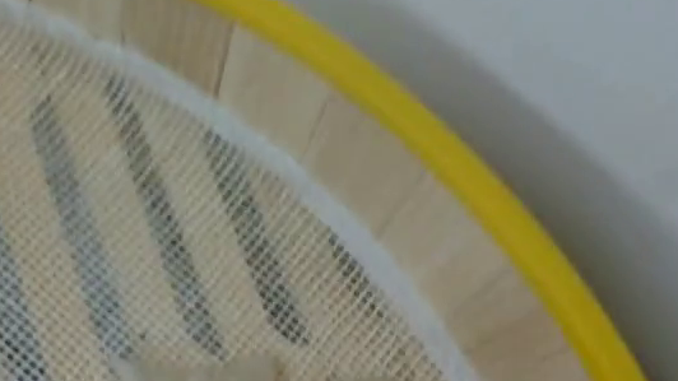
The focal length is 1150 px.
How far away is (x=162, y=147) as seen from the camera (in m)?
0.234

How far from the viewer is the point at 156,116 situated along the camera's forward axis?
0.773 ft

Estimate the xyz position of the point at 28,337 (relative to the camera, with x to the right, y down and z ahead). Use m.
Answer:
(-0.059, 0.028, 0.214)

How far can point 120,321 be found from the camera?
0.717 feet

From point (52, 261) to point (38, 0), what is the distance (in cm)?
5.3

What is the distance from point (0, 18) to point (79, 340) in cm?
7.0

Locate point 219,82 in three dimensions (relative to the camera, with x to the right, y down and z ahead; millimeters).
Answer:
(-23, -21, 225)

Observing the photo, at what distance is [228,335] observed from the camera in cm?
22.3

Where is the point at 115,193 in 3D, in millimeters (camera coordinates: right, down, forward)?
(-45, 1, 228)

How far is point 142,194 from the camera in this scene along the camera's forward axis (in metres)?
0.230

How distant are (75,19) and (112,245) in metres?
0.047

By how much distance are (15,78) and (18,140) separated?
0.046ft

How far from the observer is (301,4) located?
0.795 ft

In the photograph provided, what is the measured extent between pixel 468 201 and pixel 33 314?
0.280 ft

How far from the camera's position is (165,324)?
0.220 m

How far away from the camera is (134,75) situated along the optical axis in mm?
237

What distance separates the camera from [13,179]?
8.86 inches
